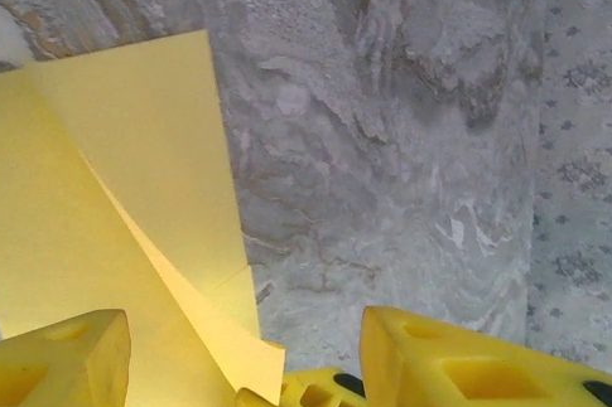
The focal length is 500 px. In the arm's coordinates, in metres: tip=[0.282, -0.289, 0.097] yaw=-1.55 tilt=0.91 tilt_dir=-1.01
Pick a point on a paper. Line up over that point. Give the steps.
Paper: pixel (85, 164)
Spot straight below the gripper: (43, 260)
Error right in the picture ≈ 0.015 m
Error up in the picture ≈ 0.029 m
Picture right, in the arm's axes = (cos(yaw), sin(yaw)) = (cos(-1.55), sin(-1.55)) = (0.021, -1.000)
Picture up, in the arm's axes = (-sin(yaw), cos(yaw)) = (1.000, 0.021)
Move = error right × picture right + error up × picture up = 0.015 × (0.021, -1.000) + 0.029 × (1.000, 0.021) = (0.029, -0.014) m
Target = tip + move = (0.282, -0.289) + (0.029, -0.014) = (0.311, -0.303) m
Length of the move = √(0.029² + (-0.014)²) = 0.032 m
Lined up to begin with (within 0.02 m)? 0.032 ≥ 0.02, so no
